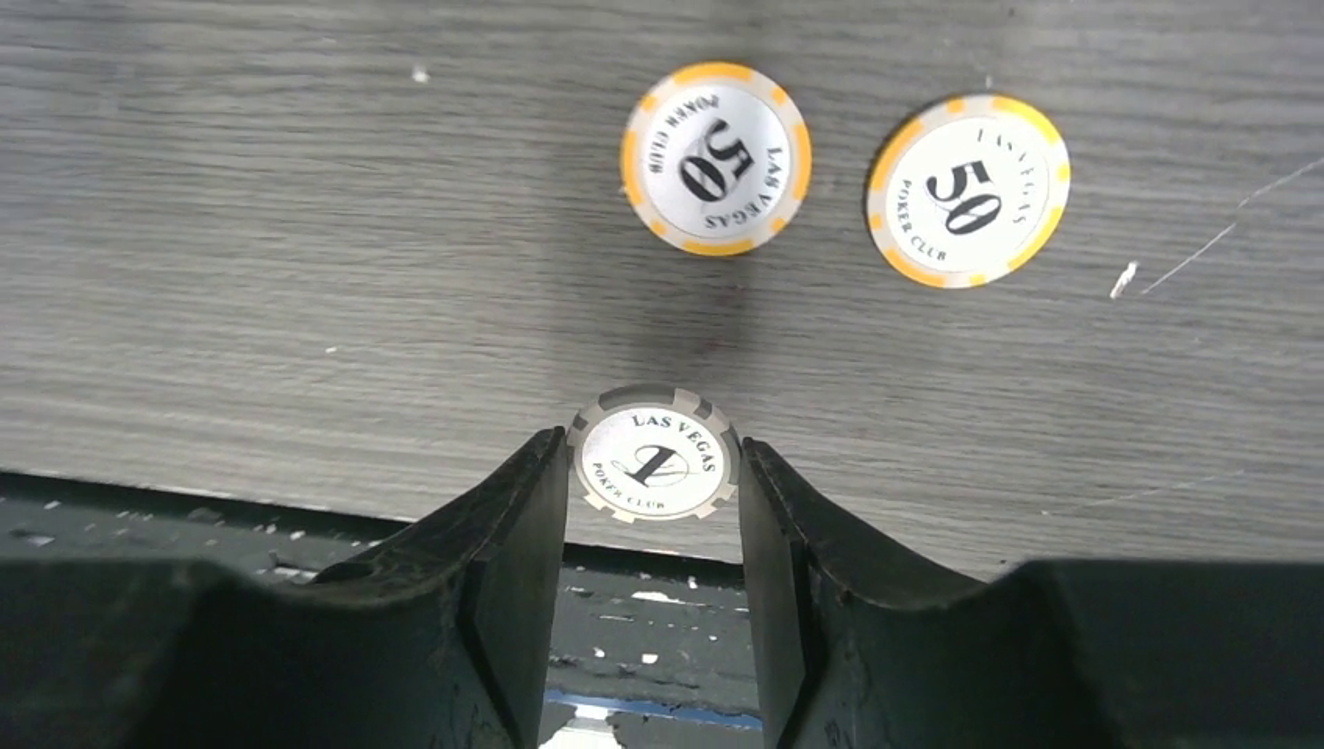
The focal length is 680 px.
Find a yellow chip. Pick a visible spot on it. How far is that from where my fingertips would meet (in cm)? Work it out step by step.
Where the fingertips would meet: at (651, 453), depth ≈ 14.9 cm
Yellow chip: at (714, 147), depth ≈ 14.1 cm
Forward = object depth - fingertip depth = 14.1 - 14.9 = -0.8 cm
Right of the fingertips ≈ 1.3 cm
Down from the fingertips ≈ -6.5 cm
Distance = sqrt(forward^2 + right^2 + down^2) = sqrt((-0.8)^2 + 1.3^2 + (-6.5)^2) = 6.7 cm
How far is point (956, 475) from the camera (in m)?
0.18
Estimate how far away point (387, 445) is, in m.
0.19
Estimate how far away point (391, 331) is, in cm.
17.6
